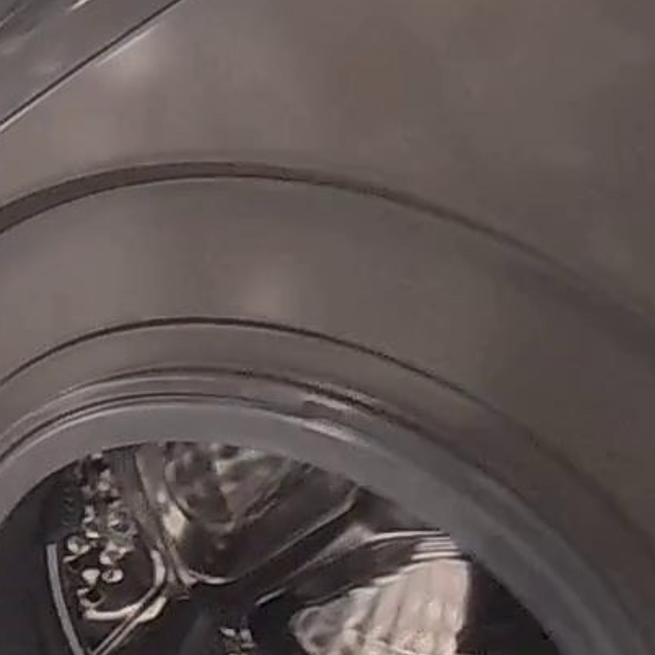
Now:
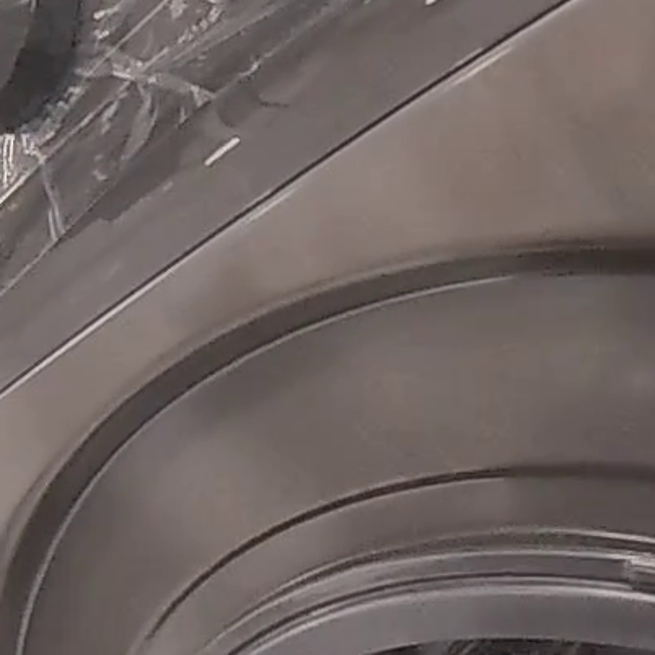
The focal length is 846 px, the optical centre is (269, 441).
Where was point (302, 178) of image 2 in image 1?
[29, 109]
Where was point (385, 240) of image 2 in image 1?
[82, 155]
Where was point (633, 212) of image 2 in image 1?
[238, 141]
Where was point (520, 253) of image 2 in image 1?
[168, 167]
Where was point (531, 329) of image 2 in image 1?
[182, 220]
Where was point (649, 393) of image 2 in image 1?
[261, 268]
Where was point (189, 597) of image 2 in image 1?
out of view
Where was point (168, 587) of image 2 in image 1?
out of view
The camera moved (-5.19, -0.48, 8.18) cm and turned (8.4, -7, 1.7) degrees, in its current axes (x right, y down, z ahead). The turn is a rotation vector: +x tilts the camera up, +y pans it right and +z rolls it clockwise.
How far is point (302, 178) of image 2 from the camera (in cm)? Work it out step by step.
In image 1: (29, 109)
Lens distortion: too large to triangulate
Depth ≈ 18.1 cm
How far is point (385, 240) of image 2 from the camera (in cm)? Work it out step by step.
In image 1: (82, 155)
Lens distortion: too large to triangulate
Depth ≈ 17.7 cm
